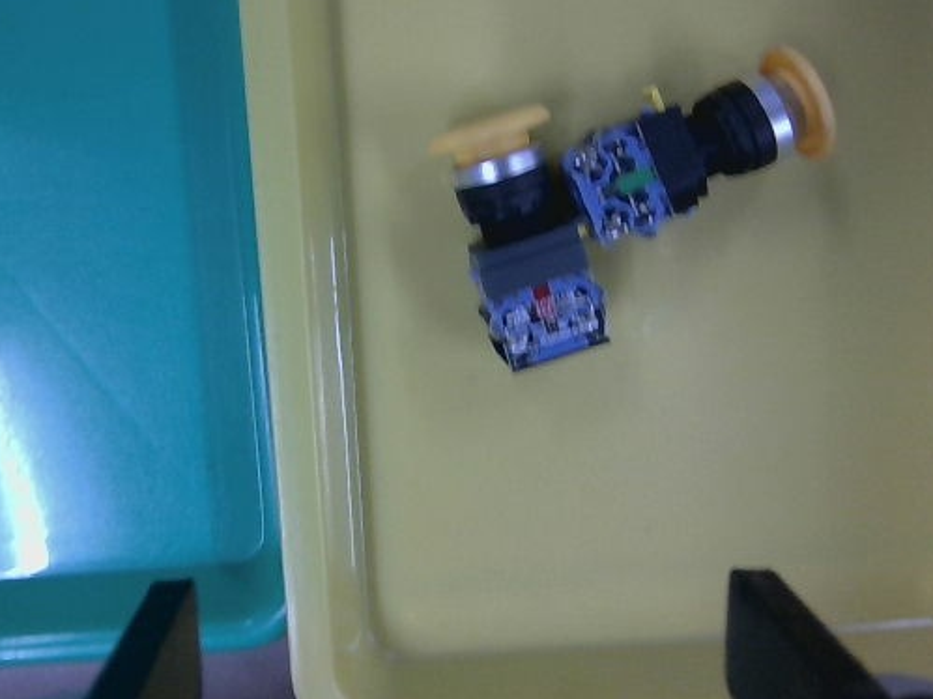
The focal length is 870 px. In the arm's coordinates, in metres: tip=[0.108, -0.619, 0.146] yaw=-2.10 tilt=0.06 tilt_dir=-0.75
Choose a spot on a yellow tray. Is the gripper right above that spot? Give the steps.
Yellow tray: at (511, 544)
Where the gripper would land: (423, 430)
Offset right in the image ≈ 0.031 m
Offset up in the image ≈ -0.042 m
Image right, in the arm's axes = (cos(yaw), sin(yaw)) = (cos(-2.10), sin(-2.10)) = (-0.505, -0.863)
Image up, in the arm's axes = (-sin(yaw), cos(yaw)) = (0.863, -0.505)
Move = offset right × image right + offset up × image up = 0.031 × (-0.505, -0.863) + (-0.042) × (0.863, -0.505) = (-0.052, -0.006) m
New position = tip + move = (0.108, -0.619) + (-0.052, -0.006) = (0.056, -0.625) m
Length of the move = √((-0.052)² + (-0.006)²) = 0.052 m
Lined up (within 0.02 m)? 0.052 ≥ 0.02, so no
